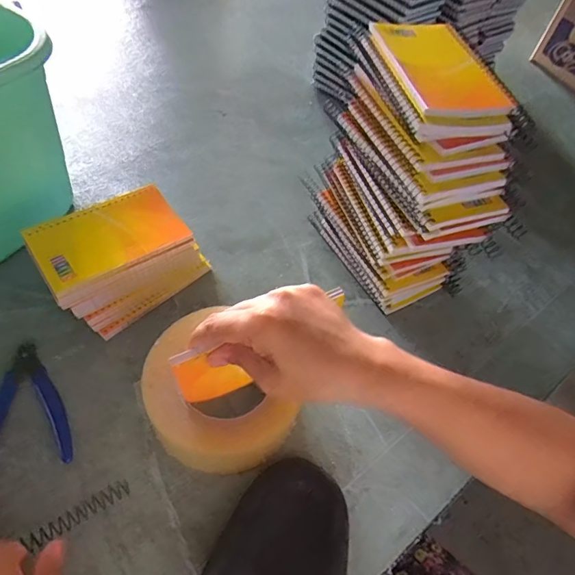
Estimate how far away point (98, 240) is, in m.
0.409
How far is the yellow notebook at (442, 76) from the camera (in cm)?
36.1
